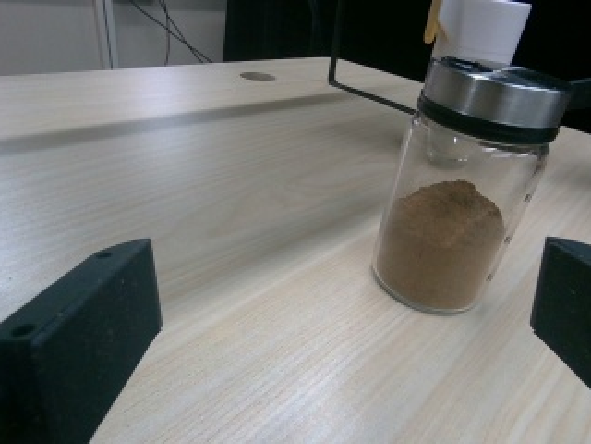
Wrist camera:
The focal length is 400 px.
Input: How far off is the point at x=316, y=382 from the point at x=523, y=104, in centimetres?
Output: 12.9 centimeters.
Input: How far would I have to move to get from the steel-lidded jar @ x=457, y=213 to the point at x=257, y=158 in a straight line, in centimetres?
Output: 19.6 centimeters.
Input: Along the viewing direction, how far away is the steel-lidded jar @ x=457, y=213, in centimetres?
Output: 16.7 centimeters.
